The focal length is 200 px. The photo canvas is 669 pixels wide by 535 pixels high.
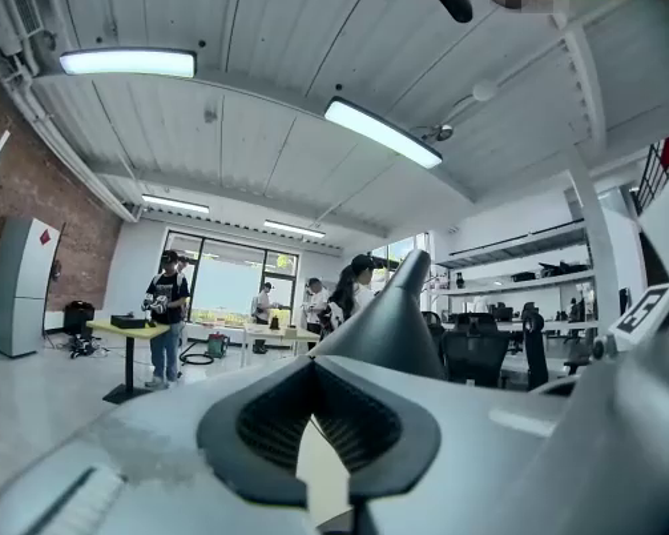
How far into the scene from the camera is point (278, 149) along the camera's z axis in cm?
185.4

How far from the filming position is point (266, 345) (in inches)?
159.50

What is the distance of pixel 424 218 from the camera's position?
3049 millimetres

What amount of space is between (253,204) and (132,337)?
2.247 m

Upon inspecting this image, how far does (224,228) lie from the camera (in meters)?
3.822

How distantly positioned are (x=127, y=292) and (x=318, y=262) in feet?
13.989

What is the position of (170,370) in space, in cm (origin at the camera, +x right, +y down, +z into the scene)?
(-162.2, 110.5, 153.5)

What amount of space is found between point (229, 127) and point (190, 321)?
12.311 feet

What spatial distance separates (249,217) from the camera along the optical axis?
3.582 metres

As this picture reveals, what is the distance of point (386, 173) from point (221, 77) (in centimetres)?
191.0

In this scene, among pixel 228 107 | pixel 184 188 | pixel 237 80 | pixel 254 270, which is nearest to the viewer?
pixel 237 80

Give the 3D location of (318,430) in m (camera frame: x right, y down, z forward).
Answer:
(-0.031, 0.475, 0.501)

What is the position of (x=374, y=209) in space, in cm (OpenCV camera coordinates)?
(64.2, -90.4, 309.2)

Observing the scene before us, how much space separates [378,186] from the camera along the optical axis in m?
2.495

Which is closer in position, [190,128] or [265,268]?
[190,128]

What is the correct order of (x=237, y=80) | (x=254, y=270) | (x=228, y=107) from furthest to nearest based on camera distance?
(x=254, y=270) > (x=228, y=107) > (x=237, y=80)

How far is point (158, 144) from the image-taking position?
150.8 cm

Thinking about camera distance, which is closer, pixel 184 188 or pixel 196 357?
pixel 184 188

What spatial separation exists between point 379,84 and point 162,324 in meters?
2.827

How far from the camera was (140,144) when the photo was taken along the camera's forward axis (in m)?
1.429

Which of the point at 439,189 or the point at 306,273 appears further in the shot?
the point at 306,273

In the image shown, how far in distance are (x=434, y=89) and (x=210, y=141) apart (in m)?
2.148

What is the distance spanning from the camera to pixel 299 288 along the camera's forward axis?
4505 mm
